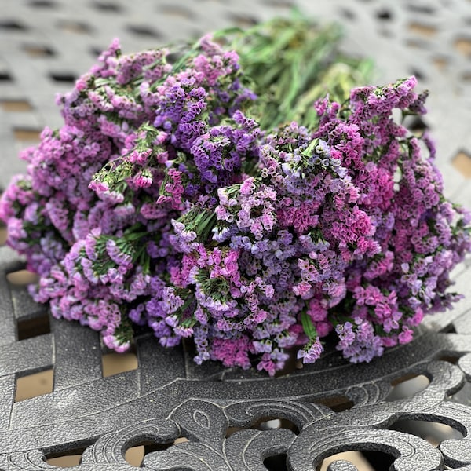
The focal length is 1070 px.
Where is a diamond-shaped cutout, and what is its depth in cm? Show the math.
Position in the image: (34, 385)
Edge pixels: (15, 394), (53, 376)
Apparent size = sqrt((53 - 15)^2 + (394 - 376)^2) = 42 px
Physical size ≈ 2.6 cm
Depth = focal length * physical size / apparent size = 1070 * 2.6 / 42 = 66.2 cm
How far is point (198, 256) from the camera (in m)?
0.502
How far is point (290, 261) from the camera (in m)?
0.508
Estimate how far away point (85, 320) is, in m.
0.537
